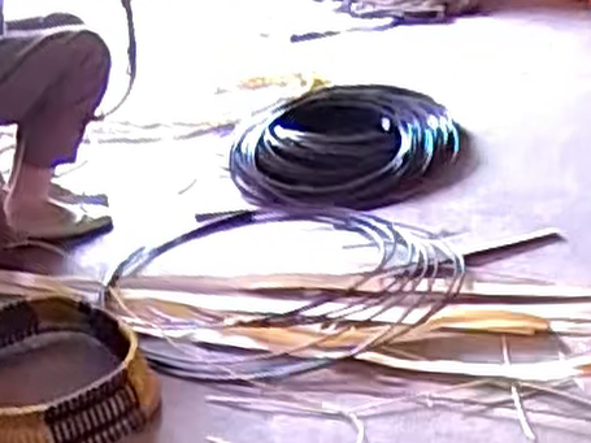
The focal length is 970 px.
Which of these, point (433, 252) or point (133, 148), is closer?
point (433, 252)

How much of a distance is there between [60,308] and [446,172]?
3.168ft

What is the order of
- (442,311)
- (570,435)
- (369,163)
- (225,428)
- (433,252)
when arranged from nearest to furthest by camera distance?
(570,435), (225,428), (442,311), (433,252), (369,163)

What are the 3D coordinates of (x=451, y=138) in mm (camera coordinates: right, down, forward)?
(379, -202, 2343)

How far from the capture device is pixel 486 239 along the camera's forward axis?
196.7cm

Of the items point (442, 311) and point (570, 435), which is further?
point (442, 311)

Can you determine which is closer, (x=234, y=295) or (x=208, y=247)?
(x=234, y=295)

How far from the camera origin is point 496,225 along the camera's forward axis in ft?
6.571

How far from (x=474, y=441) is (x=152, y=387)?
510mm

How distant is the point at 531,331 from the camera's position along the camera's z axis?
5.393ft

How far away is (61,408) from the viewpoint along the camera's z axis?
144.3cm

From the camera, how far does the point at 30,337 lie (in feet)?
5.955

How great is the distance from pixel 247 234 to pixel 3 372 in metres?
0.544

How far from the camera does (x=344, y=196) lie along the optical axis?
7.145 ft

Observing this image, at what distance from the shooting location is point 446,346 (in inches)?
63.90

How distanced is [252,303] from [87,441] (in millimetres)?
457

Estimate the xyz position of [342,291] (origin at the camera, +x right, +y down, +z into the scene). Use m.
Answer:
(0.086, 0.128, 1.776)

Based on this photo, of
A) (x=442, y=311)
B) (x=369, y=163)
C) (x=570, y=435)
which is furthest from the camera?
(x=369, y=163)

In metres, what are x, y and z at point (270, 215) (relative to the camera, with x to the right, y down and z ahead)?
(-0.056, -0.015, 2.226)

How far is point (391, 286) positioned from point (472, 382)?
1.061ft

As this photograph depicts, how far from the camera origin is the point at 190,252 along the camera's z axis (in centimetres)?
205.6

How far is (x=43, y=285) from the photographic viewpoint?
1.969 metres

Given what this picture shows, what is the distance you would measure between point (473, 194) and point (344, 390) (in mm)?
793
